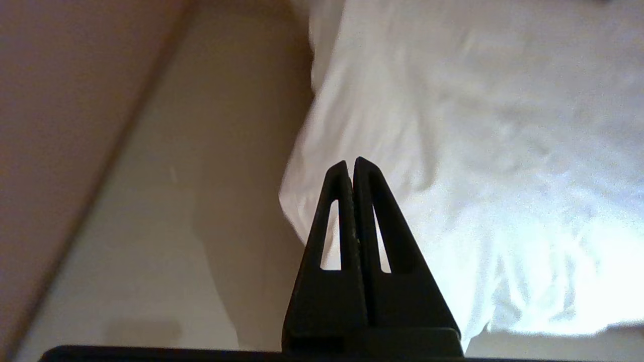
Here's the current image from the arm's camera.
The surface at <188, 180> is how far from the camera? Around 110.6 cm
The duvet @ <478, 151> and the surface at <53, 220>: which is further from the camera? The surface at <53, 220>
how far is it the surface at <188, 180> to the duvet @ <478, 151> Around 90.3 cm
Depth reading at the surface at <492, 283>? Around 56.5 cm
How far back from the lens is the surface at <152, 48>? Around 131.8 cm
